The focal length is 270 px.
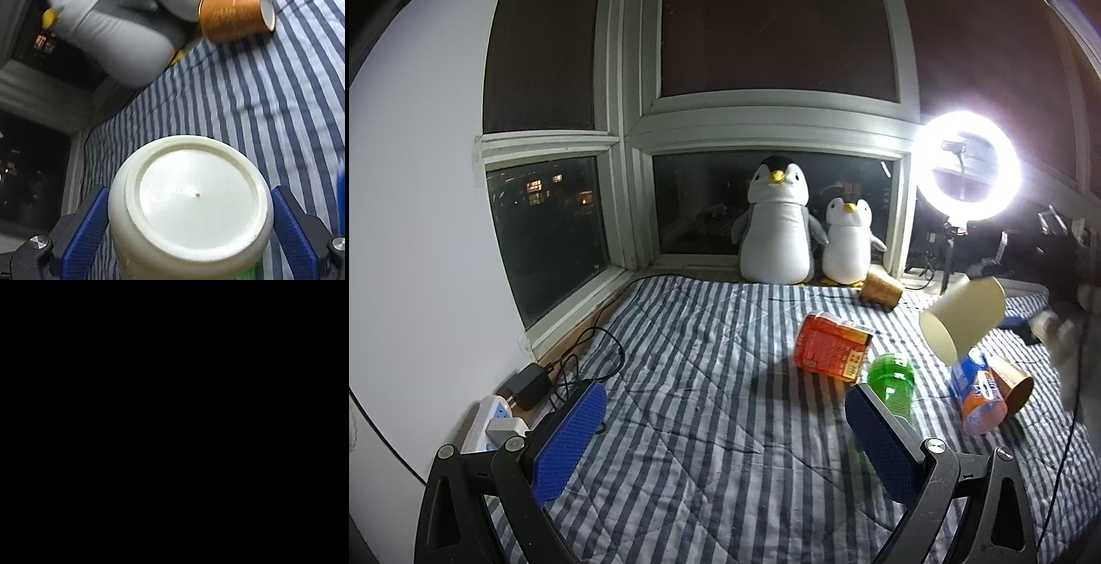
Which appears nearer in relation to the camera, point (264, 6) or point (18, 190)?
point (264, 6)

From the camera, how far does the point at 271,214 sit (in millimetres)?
100

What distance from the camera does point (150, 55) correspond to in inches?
18.71

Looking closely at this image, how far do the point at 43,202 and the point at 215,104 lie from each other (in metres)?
0.617

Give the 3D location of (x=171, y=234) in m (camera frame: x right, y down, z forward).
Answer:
(-0.001, 0.032, 0.087)

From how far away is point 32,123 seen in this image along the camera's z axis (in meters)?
0.778

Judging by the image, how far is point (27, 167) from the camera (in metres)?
0.725

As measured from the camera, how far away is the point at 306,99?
0.256 metres

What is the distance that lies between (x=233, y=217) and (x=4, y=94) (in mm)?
809

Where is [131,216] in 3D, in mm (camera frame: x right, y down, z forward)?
(-14, 26, 88)

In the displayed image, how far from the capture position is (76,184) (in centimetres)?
75.8

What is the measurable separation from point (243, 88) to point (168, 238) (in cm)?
28.2

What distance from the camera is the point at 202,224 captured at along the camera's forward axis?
9.0cm

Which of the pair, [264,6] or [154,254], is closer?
[154,254]

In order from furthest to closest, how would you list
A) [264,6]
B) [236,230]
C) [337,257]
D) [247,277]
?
1. [264,6]
2. [247,277]
3. [236,230]
4. [337,257]

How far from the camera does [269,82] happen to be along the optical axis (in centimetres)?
30.2

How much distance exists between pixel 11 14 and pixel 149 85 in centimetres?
36.2

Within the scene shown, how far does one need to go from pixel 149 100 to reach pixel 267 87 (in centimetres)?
26.2

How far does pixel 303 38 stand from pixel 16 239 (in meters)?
0.769

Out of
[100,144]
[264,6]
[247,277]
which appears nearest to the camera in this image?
[247,277]

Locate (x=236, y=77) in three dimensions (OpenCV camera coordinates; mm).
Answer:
(85, -84, 348)

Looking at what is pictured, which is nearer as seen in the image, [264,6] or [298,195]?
[298,195]

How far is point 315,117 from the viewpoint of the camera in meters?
0.241
